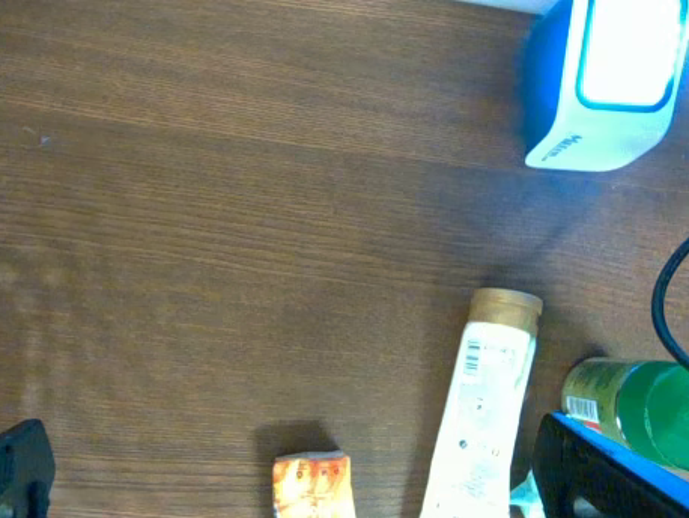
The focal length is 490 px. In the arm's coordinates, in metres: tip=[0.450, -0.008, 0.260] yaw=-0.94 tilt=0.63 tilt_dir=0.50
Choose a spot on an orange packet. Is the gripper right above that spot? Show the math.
Orange packet: pixel (310, 475)
Where the gripper would land: (258, 377)
Offset right in the picture ≈ 0.036 m
Offset up in the picture ≈ -0.064 m
Picture right, in the arm's axes = (cos(yaw), sin(yaw)) = (cos(-0.94), sin(-0.94)) = (0.590, -0.808)
Picture up, in the arm's axes = (-sin(yaw), cos(yaw)) = (0.808, 0.590)
Move = offset right × picture right + offset up × picture up = 0.036 × (0.590, -0.808) + (-0.064) × (0.808, 0.590) = (-0.030, -0.067) m
Target = tip + move = (0.450, -0.008) + (-0.030, -0.067) = (0.420, -0.075) m
Length of the move = √((-0.030)² + (-0.067)²) = 0.073 m
Lined up (within 0.02 m)? 0.073 ≥ 0.02, so no
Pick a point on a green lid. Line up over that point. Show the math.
Green lid: pixel (680, 420)
Where the gripper would land: (258, 377)
Offset right in the picture ≈ 0.260 m
Offset up in the picture ≈ -0.020 m
Picture right, in the arm's axes = (cos(yaw), sin(yaw)) = (cos(-0.94), sin(-0.94)) = (0.590, -0.808)
Picture up, in the arm's axes = (-sin(yaw), cos(yaw)) = (0.808, 0.590)
Move = offset right × picture right + offset up × picture up = 0.260 × (0.590, -0.808) + (-0.020) × (0.808, 0.590) = (0.137, -0.222) m
Target = tip + move = (0.450, -0.008) + (0.137, -0.222) = (0.587, -0.230) m
Length of the move = √(0.137² + (-0.222)²) = 0.261 m
Lined up already (within 0.02 m)? 0.261 ≥ 0.02, so no
